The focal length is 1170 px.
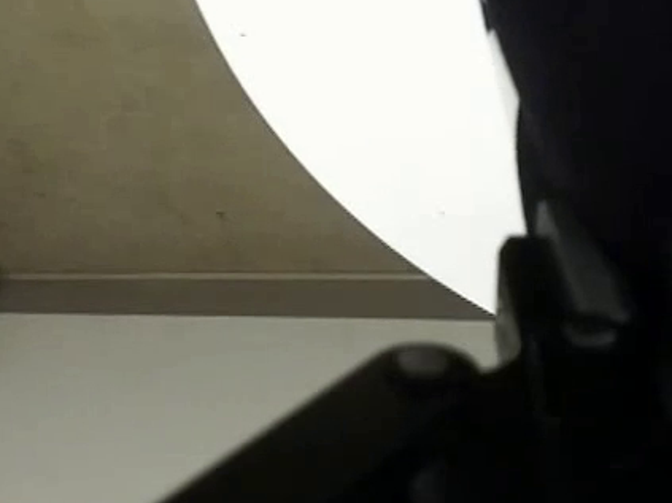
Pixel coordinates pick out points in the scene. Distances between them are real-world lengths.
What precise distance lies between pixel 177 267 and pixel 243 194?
1.188 feet

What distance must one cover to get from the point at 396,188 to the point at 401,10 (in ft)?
0.58

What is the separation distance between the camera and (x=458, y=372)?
0.12 metres

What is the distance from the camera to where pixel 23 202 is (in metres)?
2.54

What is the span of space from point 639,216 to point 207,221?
2.29 meters

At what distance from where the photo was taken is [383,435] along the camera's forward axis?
11.2 cm

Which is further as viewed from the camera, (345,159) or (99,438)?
(99,438)

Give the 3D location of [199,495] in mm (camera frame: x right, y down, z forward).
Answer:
(-12, 21, 103)

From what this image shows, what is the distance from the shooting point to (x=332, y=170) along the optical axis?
90.2 centimetres

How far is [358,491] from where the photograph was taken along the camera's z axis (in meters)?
0.10

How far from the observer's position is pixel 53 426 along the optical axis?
258.8cm

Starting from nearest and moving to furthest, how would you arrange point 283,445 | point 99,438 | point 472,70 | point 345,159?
point 283,445, point 472,70, point 345,159, point 99,438

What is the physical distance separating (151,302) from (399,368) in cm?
260.7

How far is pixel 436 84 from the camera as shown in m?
0.80

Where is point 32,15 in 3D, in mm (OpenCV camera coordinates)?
(-528, -415, 2032)

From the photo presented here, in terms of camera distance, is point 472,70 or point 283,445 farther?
point 472,70

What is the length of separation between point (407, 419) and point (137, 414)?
8.068 feet

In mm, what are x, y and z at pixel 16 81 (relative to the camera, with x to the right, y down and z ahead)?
(-598, -322, 2200)

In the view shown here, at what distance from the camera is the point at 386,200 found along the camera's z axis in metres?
0.91

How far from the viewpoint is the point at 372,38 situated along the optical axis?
0.78 m

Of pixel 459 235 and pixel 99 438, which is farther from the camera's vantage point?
pixel 99 438

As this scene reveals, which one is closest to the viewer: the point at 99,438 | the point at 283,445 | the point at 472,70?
the point at 283,445

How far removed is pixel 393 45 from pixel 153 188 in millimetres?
1650
